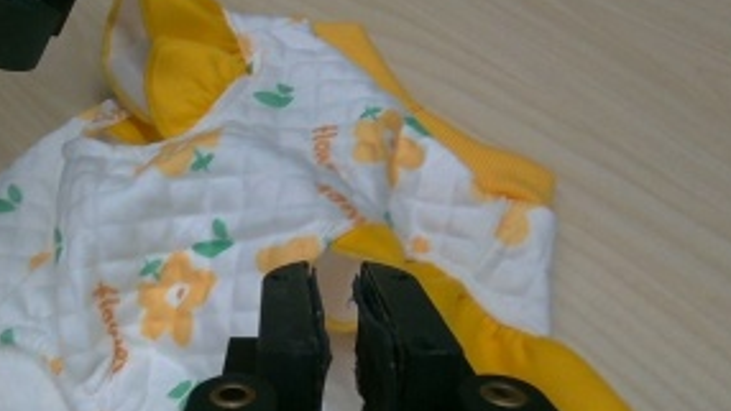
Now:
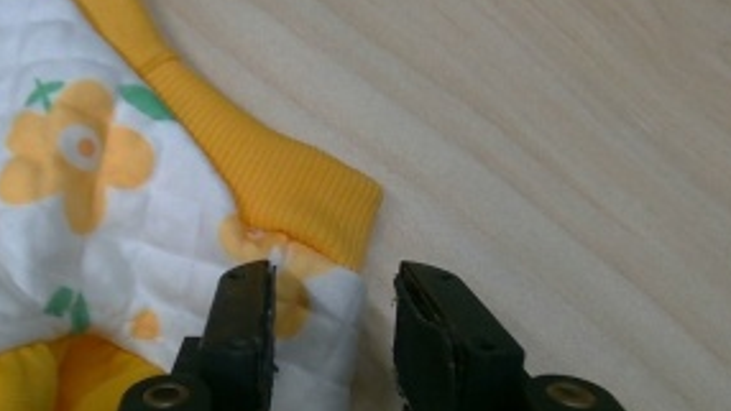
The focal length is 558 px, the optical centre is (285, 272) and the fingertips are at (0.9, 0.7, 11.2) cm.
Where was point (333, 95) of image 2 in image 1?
[512, 134]
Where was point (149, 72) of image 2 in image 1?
[415, 112]
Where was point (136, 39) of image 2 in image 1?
[403, 96]
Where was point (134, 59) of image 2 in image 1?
[406, 105]
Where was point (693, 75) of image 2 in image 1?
out of view
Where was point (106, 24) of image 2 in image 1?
[387, 86]
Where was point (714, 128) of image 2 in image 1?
out of view
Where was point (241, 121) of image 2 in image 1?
[468, 140]
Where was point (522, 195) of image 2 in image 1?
[642, 188]
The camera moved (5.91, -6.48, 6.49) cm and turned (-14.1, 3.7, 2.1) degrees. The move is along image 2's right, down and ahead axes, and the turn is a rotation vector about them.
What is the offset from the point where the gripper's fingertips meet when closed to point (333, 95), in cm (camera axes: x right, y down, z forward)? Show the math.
Same point in image 1: (512, 134)
Lens distortion: small
Corrected for the turn = (512, 134) rotated by (14.1, -3.7, -2.1) degrees = (483, -27)
Shift in x = 483 - 333 = 150 px
Pixels from centre = 483 - 285 = 198 px
Depth = (focal length * move right - pixels from centre * move ahead) / shift = (558 * 5.91 - 198 * 6.49) / 150 = (3297.78 - 1285.02) / 150 = 2012.76 / 150 = 13.4 cm
Right of the camera = (x - centre x) * depth / focal length = (333 - 285) * 13.4 / 558 = 1.2 cm
Down from the camera = (y - centre y) * depth / focal length = (95 - 272) * 13.4 / 558 = -4.3 cm
Offset = (right, down, depth) - fingertips = (1.2, -4.3, 13.4) - (0.9, 0.7, 11.2) = (0.3, -5.0, 2.2) cm
Is that point where the fingertips would close? no
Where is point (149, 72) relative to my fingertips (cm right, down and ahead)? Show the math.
Same point in image 1: (415, 112)
Lens distortion: small
Corrected for the turn = (415, 112) rotated by (14.1, -3.7, -2.1) degrees = (380, -53)
Shift in x = 380 - 149 = 231 px
Pixels from centre = 380 - 285 = 95 px
Depth = (focal length * move right - pixels from centre * move ahead) / shift = (558 * 5.91 - 95 * 6.49) / 231 = (3297.78 - 616.55) / 231 = 2681.23 / 231 = 11.6 cm
Right of the camera = (x - centre x) * depth / focal length = (149 - 285) * 11.6 / 558 = -2.8 cm
Down from the camera = (y - centre y) * depth / focal length = (72 - 272) * 11.6 / 558 = -4.2 cm
Offset = (right, down, depth) - fingertips = (-2.8, -4.2, 11.6) - (0.9, 0.7, 11.2) = (-3.7, -4.9, 0.4) cm
Is that point where the fingertips would close? no
